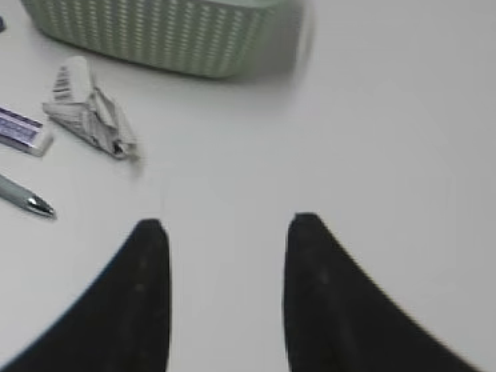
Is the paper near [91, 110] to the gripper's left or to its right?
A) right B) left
B
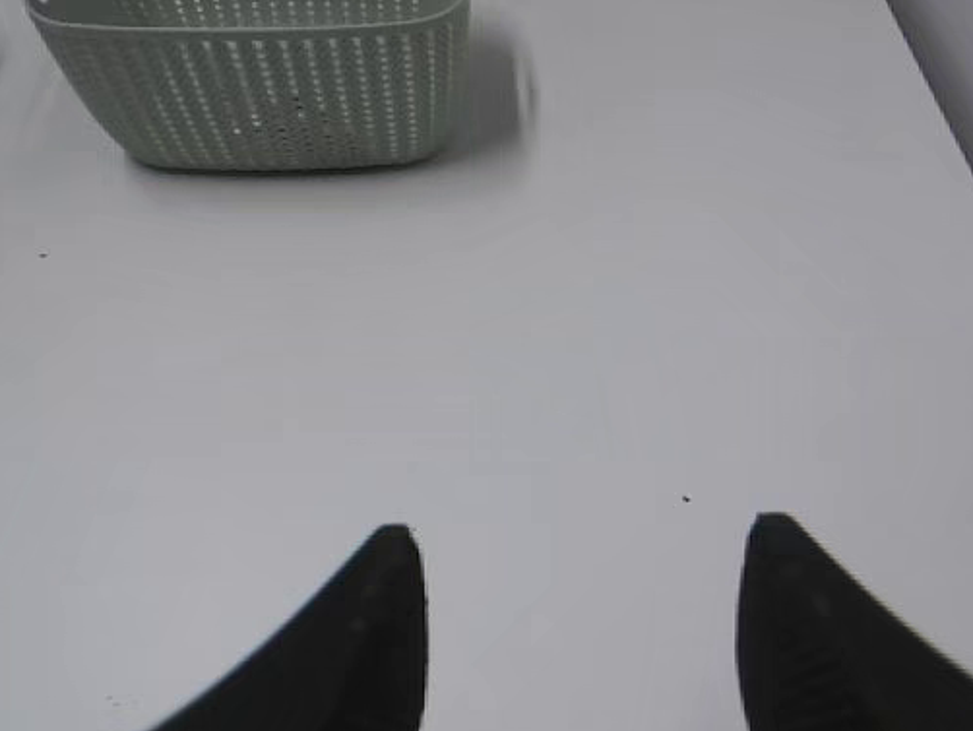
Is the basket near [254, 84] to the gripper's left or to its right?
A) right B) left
B
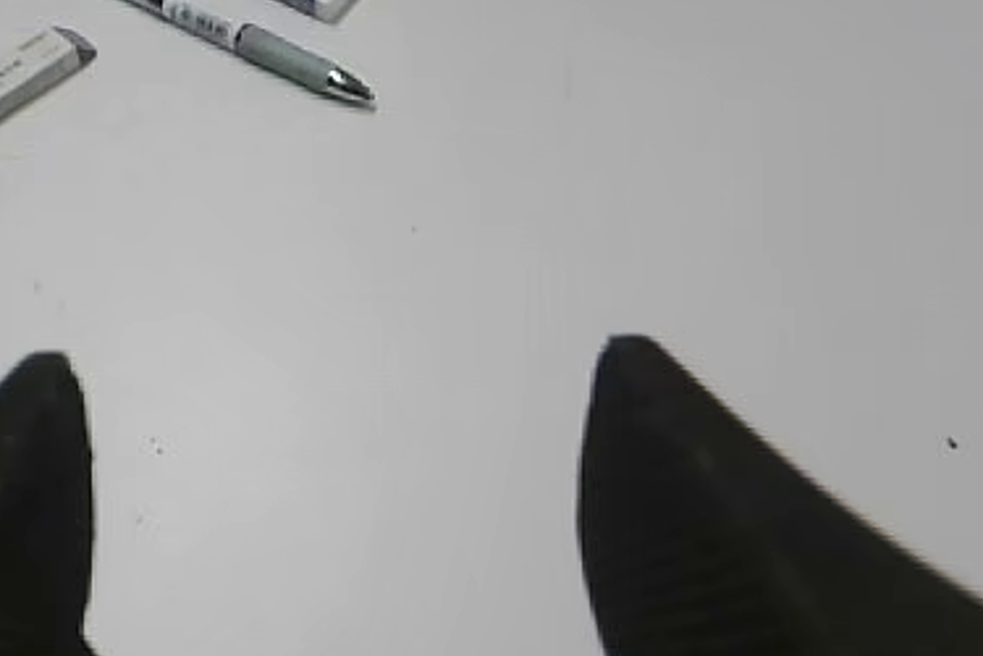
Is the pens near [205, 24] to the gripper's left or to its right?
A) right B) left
B
